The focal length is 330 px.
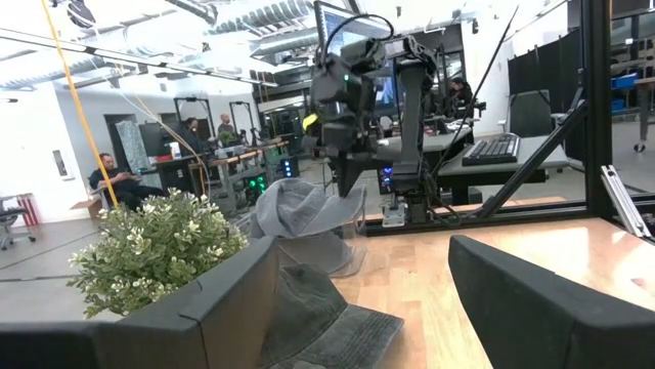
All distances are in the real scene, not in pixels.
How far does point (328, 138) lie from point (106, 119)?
5593mm

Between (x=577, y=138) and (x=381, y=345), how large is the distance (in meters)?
0.755

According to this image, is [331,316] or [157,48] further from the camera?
[157,48]

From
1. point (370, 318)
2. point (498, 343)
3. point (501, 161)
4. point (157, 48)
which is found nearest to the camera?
point (498, 343)

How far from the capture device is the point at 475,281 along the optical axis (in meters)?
0.090

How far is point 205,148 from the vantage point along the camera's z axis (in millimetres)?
4881

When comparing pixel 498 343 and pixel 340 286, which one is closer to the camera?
pixel 498 343

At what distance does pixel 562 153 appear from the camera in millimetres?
880

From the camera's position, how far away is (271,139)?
4986mm

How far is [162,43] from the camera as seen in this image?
461.9 centimetres

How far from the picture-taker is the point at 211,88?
5028mm

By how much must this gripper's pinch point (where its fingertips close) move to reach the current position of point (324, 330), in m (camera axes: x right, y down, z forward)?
(-0.016, 0.149, 0.280)

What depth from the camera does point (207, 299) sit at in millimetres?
65

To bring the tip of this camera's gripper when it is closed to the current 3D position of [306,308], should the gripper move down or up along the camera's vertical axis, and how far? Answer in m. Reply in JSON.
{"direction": "down", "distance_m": 0.127}

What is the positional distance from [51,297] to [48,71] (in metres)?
3.623

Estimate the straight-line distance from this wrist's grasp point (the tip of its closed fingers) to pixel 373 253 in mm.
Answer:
597

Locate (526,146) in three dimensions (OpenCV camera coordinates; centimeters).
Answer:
(74.1, -15.7, 124.2)

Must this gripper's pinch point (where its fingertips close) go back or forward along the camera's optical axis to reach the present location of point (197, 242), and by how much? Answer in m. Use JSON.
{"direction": "forward", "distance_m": 0.280}

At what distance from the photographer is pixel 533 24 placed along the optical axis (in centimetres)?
400.4

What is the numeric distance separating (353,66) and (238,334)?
1.774 feet

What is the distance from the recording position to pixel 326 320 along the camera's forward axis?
40.0cm

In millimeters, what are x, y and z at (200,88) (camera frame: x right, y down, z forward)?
(-1978, -1503, 5014)

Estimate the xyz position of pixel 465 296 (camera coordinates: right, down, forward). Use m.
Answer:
(0.039, 0.031, 0.095)

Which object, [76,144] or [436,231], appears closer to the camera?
[436,231]

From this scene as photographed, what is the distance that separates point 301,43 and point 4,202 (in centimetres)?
519.9

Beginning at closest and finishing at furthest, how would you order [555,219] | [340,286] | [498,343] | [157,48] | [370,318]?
[498,343], [370,318], [340,286], [555,219], [157,48]

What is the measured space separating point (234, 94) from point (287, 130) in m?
0.992
